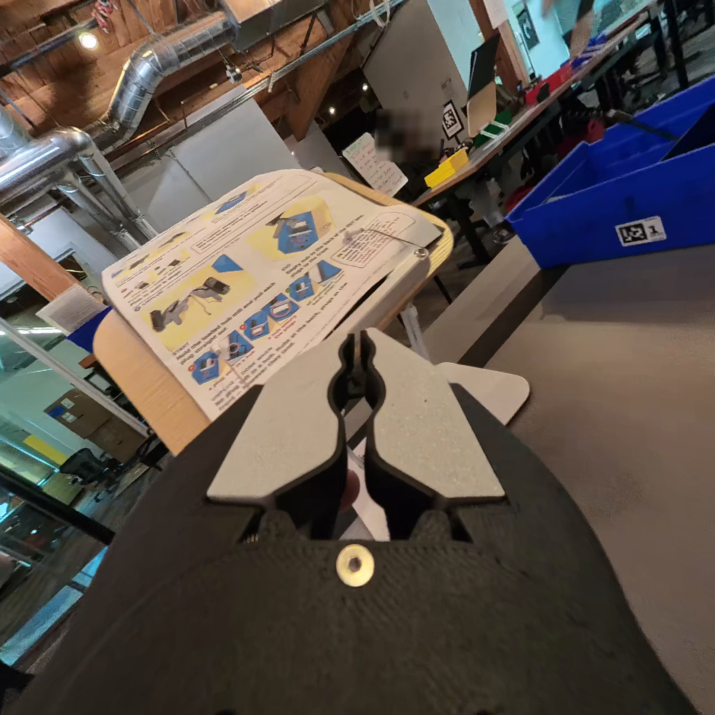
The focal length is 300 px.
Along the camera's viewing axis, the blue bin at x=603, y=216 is 35 cm out.
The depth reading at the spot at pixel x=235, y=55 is 321 cm.
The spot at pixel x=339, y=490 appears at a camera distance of 8 cm.
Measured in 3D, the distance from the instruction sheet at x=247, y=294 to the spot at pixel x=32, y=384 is 639 cm.
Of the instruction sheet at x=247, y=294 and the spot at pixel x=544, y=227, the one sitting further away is the spot at pixel x=544, y=227.
